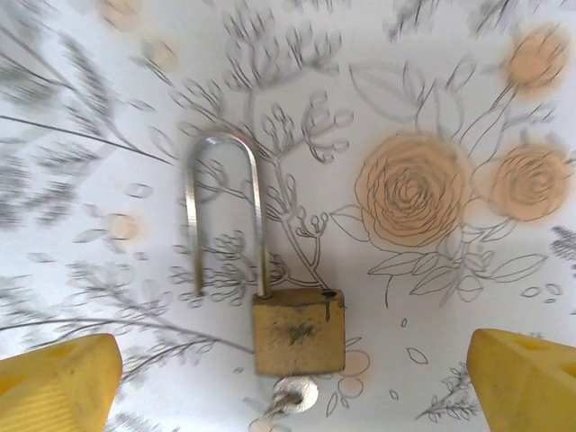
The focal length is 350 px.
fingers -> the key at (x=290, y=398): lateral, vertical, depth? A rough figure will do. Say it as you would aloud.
Left zero centimetres; down four centimetres; forward one centimetre.
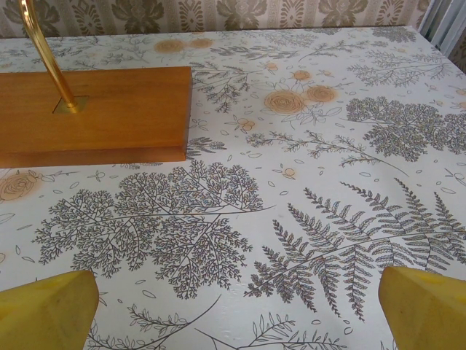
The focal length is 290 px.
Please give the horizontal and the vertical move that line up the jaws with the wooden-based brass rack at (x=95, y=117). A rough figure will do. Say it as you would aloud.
Left twelve centimetres; up one centimetre.
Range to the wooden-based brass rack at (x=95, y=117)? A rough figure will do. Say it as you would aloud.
Twenty-four centimetres.
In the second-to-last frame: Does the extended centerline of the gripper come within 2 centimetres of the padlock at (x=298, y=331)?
Yes.
